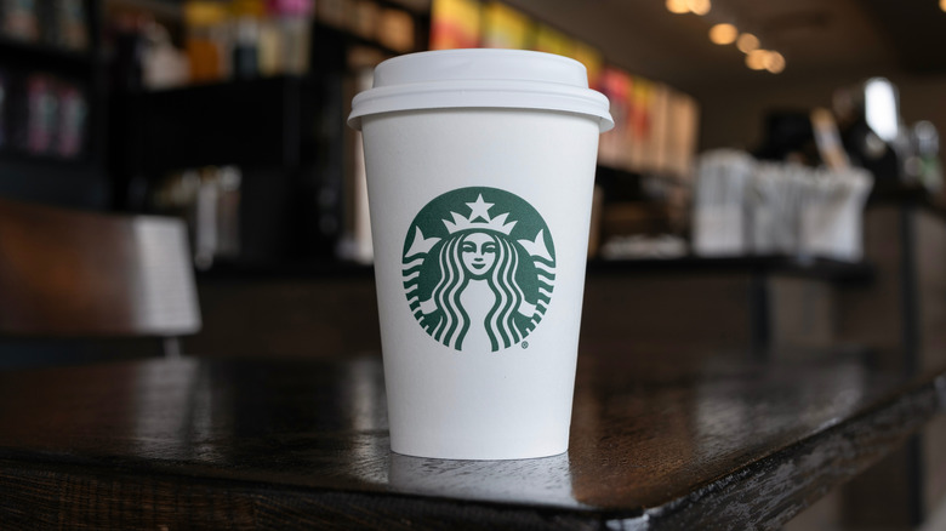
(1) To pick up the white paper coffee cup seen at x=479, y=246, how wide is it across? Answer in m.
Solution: 0.07
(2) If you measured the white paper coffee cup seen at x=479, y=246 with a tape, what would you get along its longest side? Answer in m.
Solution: 0.14
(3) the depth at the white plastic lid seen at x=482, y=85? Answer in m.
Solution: 0.51
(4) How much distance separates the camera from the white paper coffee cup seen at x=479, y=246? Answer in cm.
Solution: 51
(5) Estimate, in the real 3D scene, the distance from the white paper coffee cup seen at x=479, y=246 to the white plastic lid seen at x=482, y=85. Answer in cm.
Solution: 6
